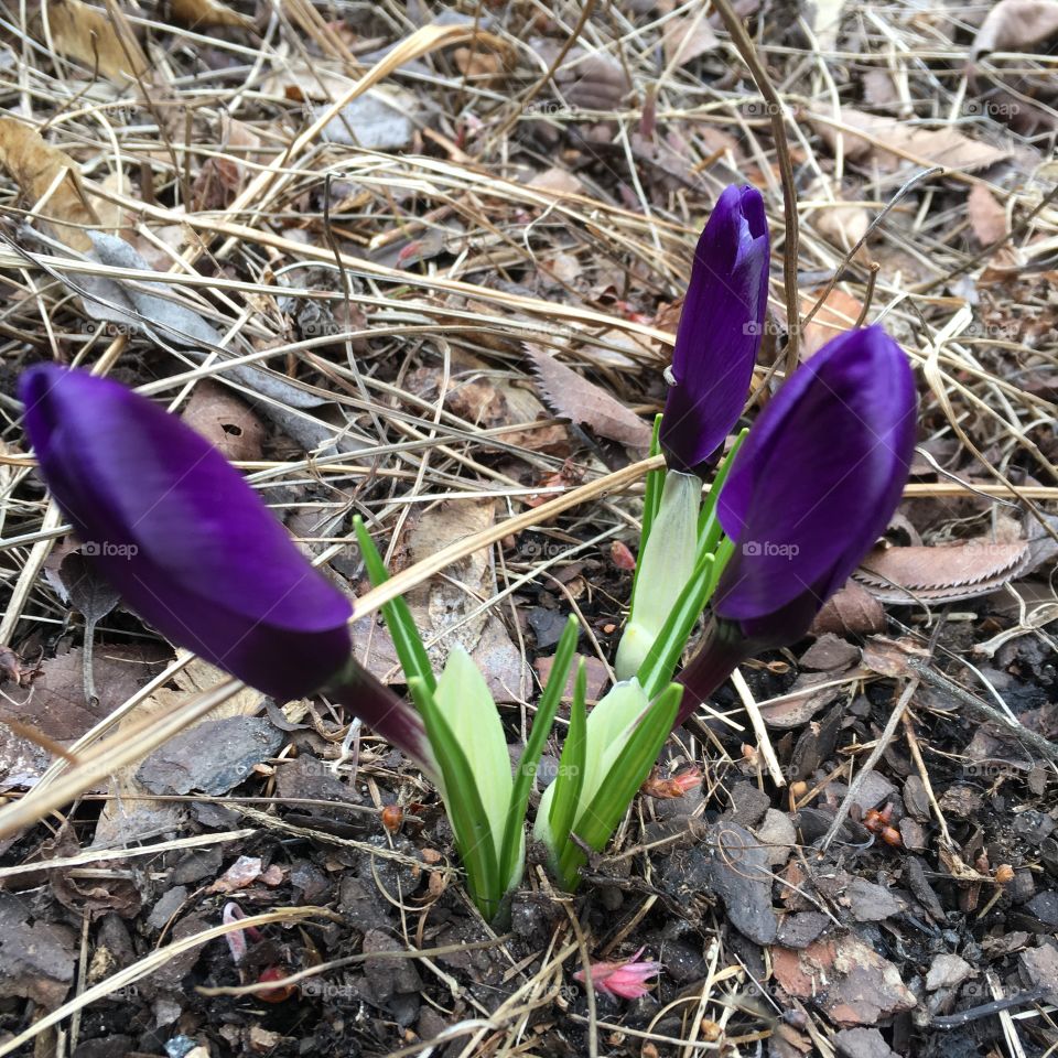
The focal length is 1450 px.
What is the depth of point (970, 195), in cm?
38.6
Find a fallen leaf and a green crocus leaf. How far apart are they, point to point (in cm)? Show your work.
Fallen leaf: pixel (904, 142), depth ≈ 40.6 cm
Green crocus leaf: pixel (532, 756), depth ≈ 19.4 cm
Offset in the image plane ≈ 17.4 cm
Depth offset = 40.6 - 19.4 = 21.2 cm
Distance = √(offset in the image plane² + depth offset²) = √(17.4² + 21.2²) = 27.4 cm
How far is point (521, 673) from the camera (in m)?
0.25
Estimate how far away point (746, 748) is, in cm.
24.7
